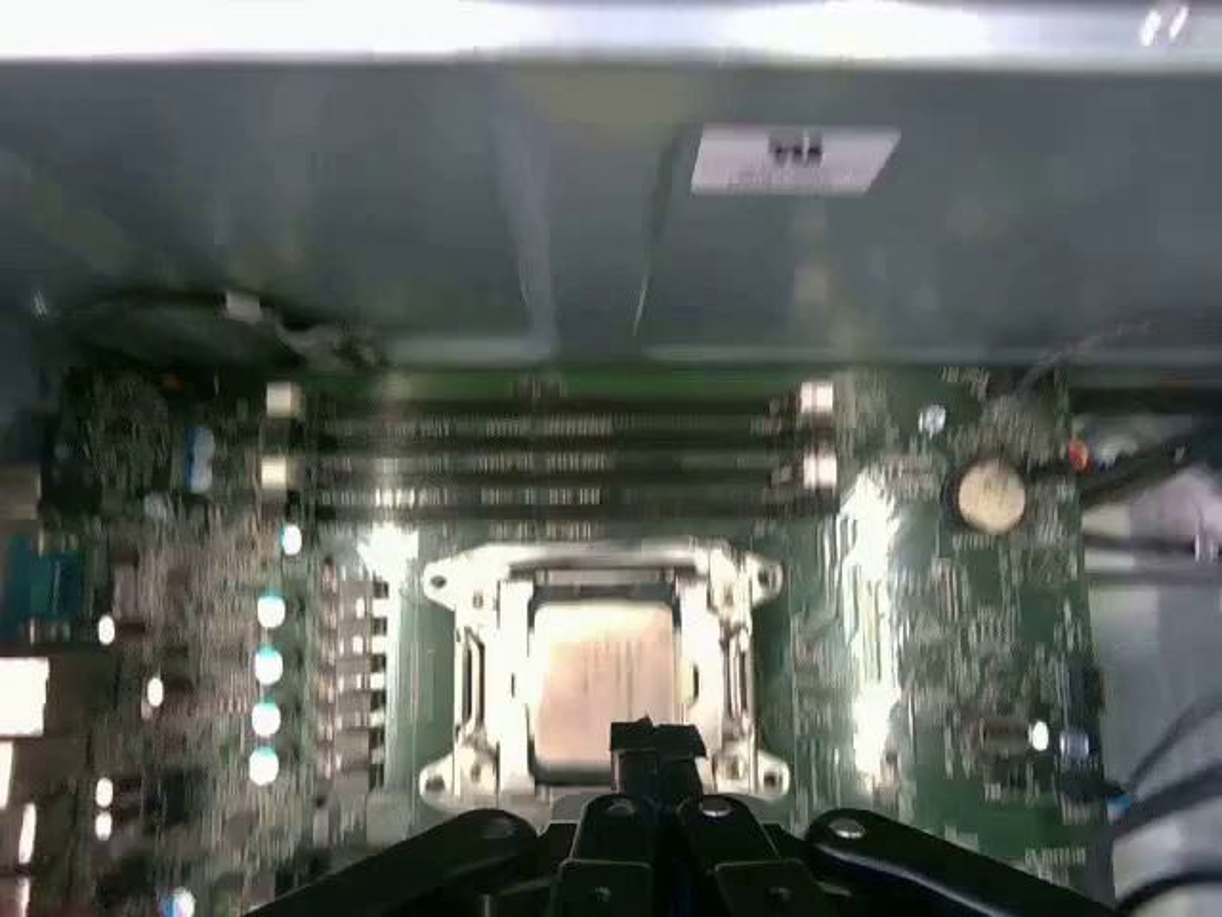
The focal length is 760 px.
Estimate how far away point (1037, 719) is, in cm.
21.7
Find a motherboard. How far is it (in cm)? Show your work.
Location: (379, 600)
Opposite edges: (86, 643), (1089, 641)
Apparent span = √((1089 - 86)² + (643 - 641)²) = 1003 px
Physical span ≈ 28.4 cm
Distance = focal length · physical span / apparent span = 760 · 28.4 / 1003 = 21.5 cm
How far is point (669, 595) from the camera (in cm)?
21.0
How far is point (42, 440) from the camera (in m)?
0.20
